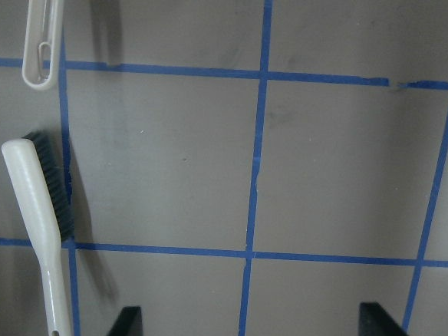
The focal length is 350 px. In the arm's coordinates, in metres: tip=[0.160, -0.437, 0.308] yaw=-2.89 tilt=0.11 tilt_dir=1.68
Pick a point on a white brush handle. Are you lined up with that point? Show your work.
White brush handle: pixel (24, 169)
Spot straight below the gripper: (236, 181)
Error right in the picture ≈ -0.241 m
Error up in the picture ≈ 0.029 m
Picture right, in the arm's axes = (cos(yaw), sin(yaw)) = (cos(-2.89), sin(-2.89)) = (-0.969, -0.249)
Picture up, in the arm's axes = (-sin(yaw), cos(yaw)) = (0.249, -0.969)
Move = error right * picture right + error up * picture up = -0.241 * (-0.969, -0.249) + 0.029 * (0.249, -0.969) = (0.241, 0.032) m
Goal = tip + move = (0.160, -0.437) + (0.241, 0.032) = (0.401, -0.405) m
Length of the move = sqrt(0.241^2 + 0.032^2) = 0.243 m
Lined up (within 0.02 m)? 0.243 >= 0.02, so no
